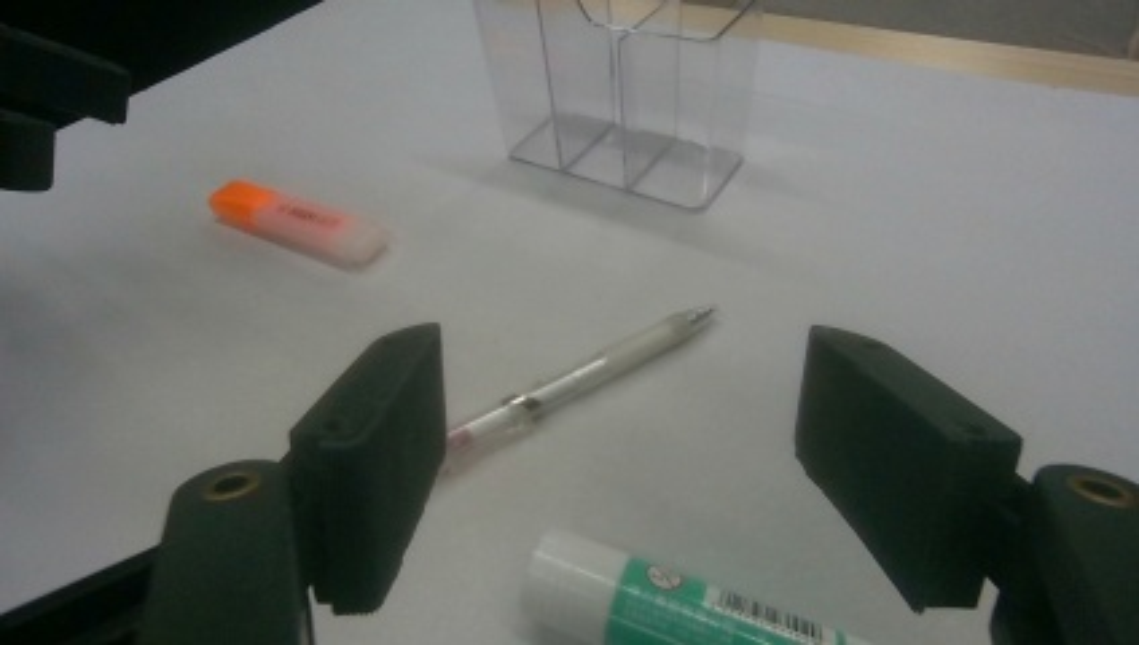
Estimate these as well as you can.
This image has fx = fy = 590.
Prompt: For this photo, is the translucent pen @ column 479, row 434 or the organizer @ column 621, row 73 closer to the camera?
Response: translucent pen

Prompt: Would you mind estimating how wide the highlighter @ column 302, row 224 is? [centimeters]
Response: 2.5

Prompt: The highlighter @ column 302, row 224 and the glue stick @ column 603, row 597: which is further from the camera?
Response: highlighter

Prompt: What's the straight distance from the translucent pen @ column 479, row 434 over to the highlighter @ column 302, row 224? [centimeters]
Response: 16.5

